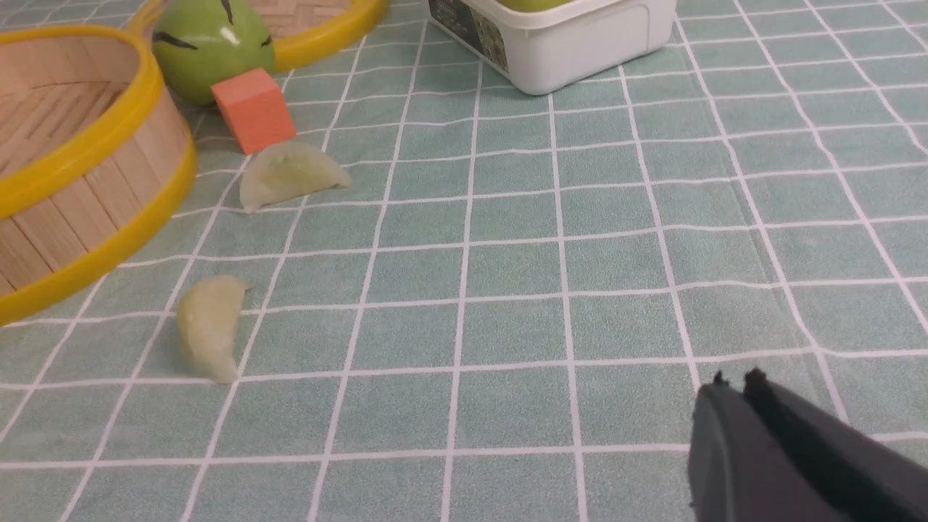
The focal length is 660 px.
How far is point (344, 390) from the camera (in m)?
0.278
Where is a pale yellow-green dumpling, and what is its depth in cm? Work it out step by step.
Pixel: (214, 299)
Opposite edges: (203, 374), (216, 276)
Size in pixels = √((216 - 203)² + (374 - 276)²) = 99 px
True size ≈ 4.6 cm
Distance from the camera = focal length × true size / size in pixels = 660 × 4.6 / 99 = 30.7 cm
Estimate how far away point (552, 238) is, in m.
0.331
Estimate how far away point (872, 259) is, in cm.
29.5
